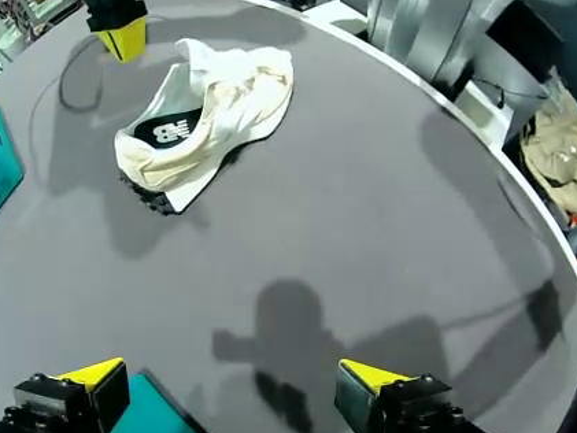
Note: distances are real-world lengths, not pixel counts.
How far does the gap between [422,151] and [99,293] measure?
0.487 metres

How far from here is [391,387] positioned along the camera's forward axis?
76 millimetres

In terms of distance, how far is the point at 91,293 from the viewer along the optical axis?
28.9cm

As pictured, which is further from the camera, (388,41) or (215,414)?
(388,41)

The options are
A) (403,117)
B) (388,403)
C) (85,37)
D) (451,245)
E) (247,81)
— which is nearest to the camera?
(388,403)

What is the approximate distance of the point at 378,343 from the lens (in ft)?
0.968

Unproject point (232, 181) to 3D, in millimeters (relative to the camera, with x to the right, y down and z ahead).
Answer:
(-69, -44, 356)

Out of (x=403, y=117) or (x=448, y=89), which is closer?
(x=403, y=117)

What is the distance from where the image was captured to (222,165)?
364 mm

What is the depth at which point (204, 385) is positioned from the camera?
264 millimetres

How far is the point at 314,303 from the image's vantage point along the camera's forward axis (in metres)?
0.307

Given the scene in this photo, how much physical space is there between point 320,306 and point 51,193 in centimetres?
42.1

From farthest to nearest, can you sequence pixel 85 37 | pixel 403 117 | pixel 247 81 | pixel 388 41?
pixel 388 41 > pixel 85 37 > pixel 403 117 > pixel 247 81

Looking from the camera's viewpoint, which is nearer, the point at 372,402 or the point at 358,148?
the point at 372,402

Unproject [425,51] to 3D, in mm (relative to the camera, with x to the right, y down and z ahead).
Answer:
(385, -460, 636)

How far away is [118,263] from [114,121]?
0.795ft

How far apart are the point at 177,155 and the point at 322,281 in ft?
0.674

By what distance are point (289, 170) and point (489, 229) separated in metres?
0.312

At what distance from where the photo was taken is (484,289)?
0.328m

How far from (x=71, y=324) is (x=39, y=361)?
0.087m

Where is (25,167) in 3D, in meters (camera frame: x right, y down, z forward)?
(-0.456, -0.112, 0.354)

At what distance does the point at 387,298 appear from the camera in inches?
12.40

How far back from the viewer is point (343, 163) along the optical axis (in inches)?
14.85
